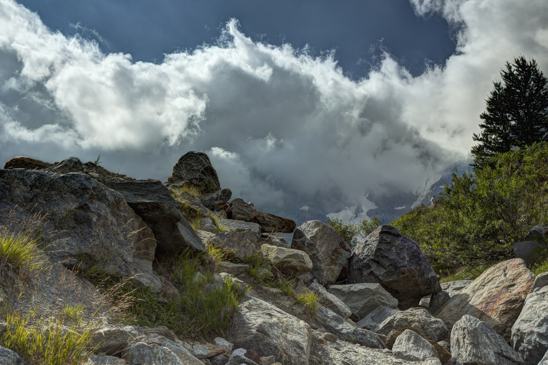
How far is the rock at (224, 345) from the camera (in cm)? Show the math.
Edges: (214, 339), (232, 349)
True size ≈ 30.2 cm
Size in the image = √((232 − 214)² + (349 − 339)²) = 21 px
Focal length ≈ 310 px
Distance from the camera = focal length × true size ÷ size in the image = 310 × 30.2 ÷ 21 = 445.8 cm
